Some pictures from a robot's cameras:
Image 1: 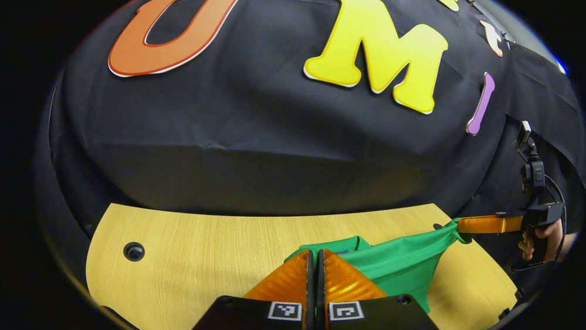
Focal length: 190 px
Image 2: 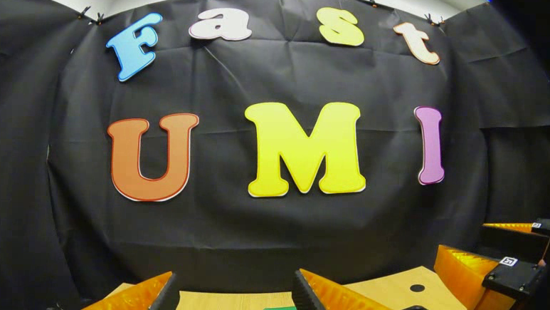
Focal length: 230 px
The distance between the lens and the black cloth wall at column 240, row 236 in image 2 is 55.2 cm.
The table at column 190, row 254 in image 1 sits 26.9 cm from the camera.
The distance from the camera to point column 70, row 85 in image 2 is 51.3 cm.
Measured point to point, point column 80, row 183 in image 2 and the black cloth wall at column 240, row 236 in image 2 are 50.3 cm apart.
